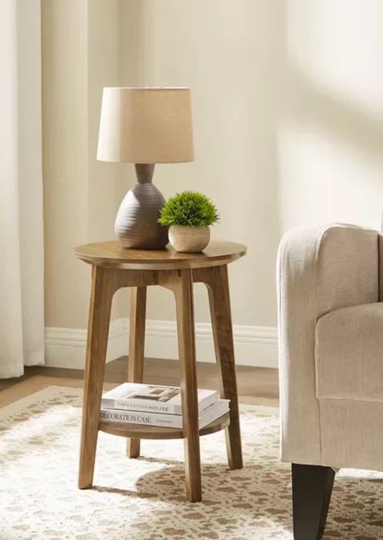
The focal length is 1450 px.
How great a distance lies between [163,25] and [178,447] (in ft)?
6.92

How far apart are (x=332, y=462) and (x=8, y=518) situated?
2.57ft

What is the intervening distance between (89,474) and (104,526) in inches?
15.5

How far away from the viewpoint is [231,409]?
380 cm

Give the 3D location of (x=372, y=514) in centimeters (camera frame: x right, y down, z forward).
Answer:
(41, 56, 330)

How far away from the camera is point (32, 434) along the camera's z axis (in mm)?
4266

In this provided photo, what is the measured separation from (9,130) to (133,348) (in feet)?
5.20

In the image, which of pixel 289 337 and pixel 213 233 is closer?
pixel 289 337

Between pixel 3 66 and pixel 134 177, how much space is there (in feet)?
2.96

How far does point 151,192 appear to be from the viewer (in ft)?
11.9

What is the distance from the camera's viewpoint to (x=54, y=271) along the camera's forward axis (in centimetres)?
569

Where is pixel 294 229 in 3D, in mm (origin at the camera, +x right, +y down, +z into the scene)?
(228, -90, 3197)

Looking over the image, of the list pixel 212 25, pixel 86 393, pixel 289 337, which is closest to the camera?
pixel 289 337

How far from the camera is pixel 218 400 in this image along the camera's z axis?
12.2ft

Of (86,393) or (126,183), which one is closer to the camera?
(86,393)

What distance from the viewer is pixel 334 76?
5.31 meters

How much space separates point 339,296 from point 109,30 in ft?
9.31

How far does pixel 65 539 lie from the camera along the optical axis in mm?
3094

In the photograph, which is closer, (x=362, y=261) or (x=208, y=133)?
(x=362, y=261)

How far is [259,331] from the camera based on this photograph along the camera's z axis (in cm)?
564

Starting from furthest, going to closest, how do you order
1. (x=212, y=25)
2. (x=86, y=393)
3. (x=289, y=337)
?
(x=212, y=25) > (x=86, y=393) > (x=289, y=337)

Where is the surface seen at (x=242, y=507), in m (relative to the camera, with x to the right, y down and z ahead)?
(0.12, 0.56, 3.39)

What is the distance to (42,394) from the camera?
4.94 metres
